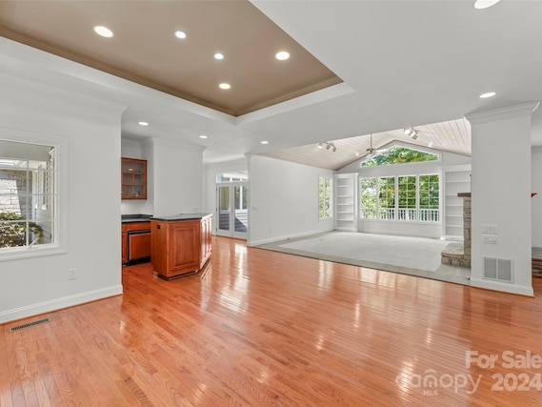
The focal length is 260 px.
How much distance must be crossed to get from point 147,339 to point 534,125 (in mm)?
6856

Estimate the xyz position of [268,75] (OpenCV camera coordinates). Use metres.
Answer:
(-0.05, -1.64, 3.29)

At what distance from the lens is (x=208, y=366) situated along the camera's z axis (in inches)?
79.3

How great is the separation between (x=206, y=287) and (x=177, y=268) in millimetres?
730

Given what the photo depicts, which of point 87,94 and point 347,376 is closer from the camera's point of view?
point 347,376

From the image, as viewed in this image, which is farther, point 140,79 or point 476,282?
point 476,282

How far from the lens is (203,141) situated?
5.84 m

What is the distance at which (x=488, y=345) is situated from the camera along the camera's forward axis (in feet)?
8.03

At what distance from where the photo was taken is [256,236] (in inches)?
303

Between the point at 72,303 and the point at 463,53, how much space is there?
16.4ft

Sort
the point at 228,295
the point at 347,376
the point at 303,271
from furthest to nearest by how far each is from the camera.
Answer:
the point at 303,271 → the point at 228,295 → the point at 347,376

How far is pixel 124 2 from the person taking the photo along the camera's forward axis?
6.51ft

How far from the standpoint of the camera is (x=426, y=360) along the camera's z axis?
218 centimetres

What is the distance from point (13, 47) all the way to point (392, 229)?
424 inches

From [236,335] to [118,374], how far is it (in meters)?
1.01

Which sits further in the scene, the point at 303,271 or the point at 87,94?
the point at 303,271

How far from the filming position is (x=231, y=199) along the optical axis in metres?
9.06

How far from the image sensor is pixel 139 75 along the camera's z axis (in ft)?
10.3

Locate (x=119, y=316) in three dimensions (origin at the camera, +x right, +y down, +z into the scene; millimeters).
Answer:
(-1725, 1286, 2827)

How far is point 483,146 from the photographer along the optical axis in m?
4.00

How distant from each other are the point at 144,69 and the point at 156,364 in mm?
3125

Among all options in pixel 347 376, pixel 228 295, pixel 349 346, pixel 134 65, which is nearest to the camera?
pixel 347 376

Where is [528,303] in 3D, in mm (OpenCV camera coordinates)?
(3315, 1294, 3483)
